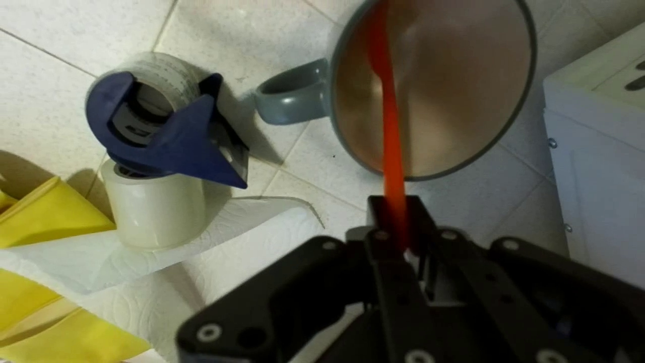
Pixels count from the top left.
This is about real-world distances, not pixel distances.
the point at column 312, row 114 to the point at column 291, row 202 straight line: 13 cm
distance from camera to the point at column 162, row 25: 22 cm
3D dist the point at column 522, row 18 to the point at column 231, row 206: 21 cm
